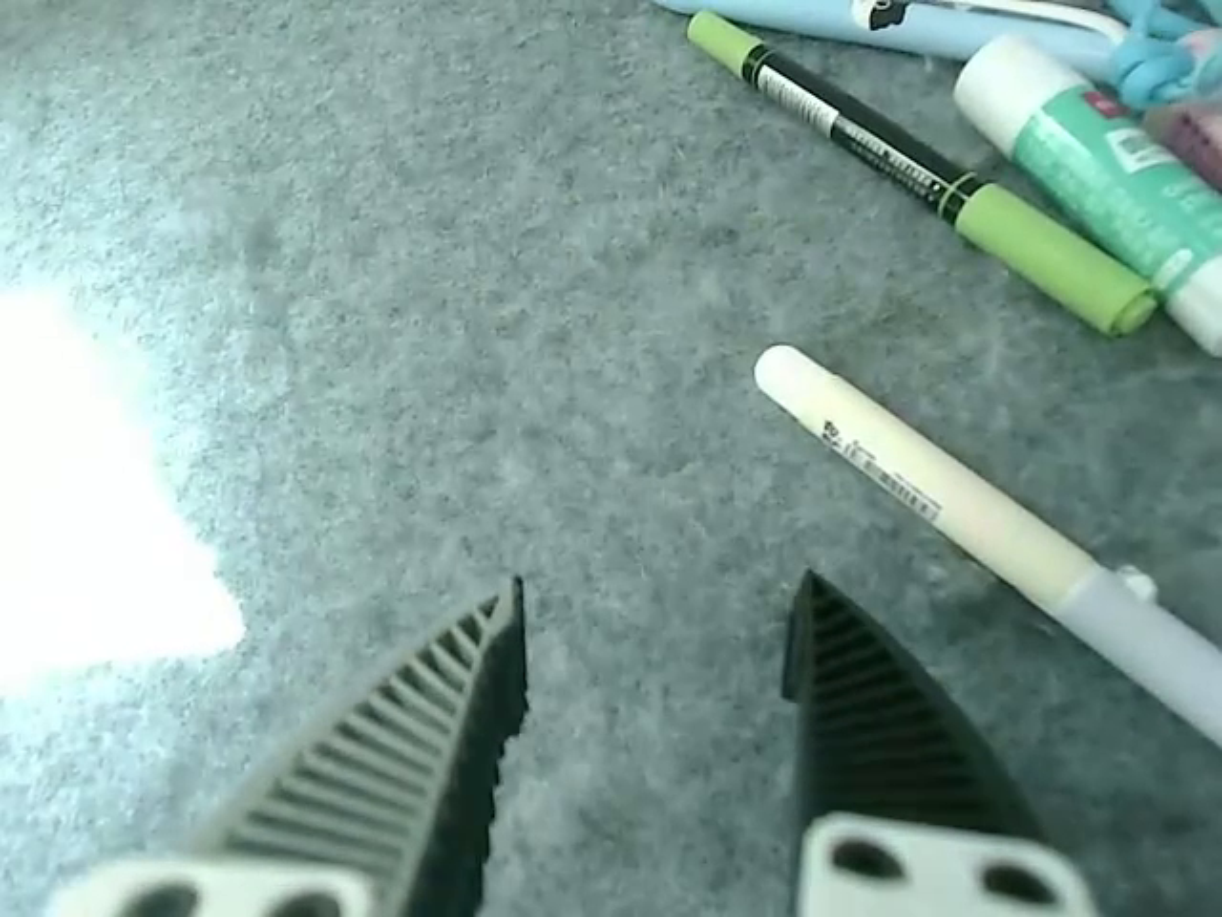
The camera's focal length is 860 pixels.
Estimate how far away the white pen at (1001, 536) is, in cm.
14.1
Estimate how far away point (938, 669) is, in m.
0.15
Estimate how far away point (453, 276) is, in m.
0.21
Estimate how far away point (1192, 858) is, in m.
0.13
